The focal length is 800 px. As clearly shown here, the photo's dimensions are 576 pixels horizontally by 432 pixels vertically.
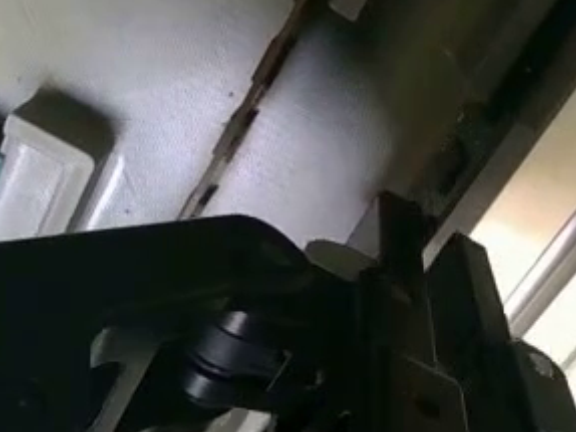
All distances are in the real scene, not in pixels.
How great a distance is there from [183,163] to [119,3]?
0.104 feet

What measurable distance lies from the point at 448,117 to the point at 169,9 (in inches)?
2.28

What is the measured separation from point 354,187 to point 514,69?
3.9cm

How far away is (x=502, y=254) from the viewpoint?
171 mm

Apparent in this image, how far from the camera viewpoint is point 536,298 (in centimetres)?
17.5

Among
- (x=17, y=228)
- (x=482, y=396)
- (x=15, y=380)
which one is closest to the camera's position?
(x=15, y=380)

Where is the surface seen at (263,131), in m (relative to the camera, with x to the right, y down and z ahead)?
(-0.004, -0.016, 0.158)

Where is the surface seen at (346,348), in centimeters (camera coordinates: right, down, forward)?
(0.8, 1.8, 10.5)

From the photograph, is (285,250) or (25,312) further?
(285,250)

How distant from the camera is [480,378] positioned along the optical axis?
0.109 metres

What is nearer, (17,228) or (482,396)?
(482,396)

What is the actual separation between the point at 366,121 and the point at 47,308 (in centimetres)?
8.5

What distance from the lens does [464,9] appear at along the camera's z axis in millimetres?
145

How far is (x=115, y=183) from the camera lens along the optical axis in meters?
0.167

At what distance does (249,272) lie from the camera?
0.343ft

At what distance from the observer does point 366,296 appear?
4.32 inches

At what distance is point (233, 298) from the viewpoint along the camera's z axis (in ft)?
0.333

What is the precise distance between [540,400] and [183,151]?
0.089 m

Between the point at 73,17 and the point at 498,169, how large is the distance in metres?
0.085

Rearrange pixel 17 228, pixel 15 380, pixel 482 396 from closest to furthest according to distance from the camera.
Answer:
1. pixel 15 380
2. pixel 482 396
3. pixel 17 228

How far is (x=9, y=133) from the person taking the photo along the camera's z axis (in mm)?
156

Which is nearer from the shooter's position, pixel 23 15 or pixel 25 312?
pixel 25 312

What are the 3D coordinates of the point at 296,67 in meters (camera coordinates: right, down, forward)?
(0.002, -0.028, 0.152)
